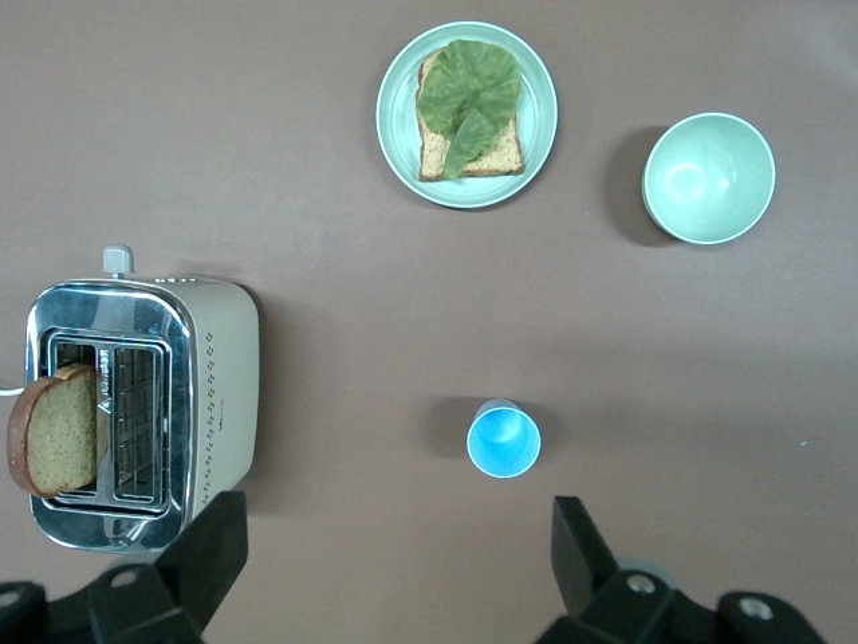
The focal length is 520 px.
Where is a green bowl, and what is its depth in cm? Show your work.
Position in the image: (708, 177)
Opposite edges: (643, 167), (774, 189)
Apparent span = √((774 - 643)² + (189 - 167)²) = 133 px
True span ≈ 13.5 cm
Depth = focal length × true span / apparent span = 520 × 13.5 / 133 = 52.8 cm
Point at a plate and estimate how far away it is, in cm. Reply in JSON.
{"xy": [402, 136], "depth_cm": 58.8}
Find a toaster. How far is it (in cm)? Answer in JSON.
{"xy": [141, 409], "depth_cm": 49.5}
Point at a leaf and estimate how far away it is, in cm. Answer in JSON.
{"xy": [468, 101], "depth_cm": 56.4}
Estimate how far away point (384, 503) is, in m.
0.648
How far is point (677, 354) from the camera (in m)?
0.616
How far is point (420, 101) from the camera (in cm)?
57.0
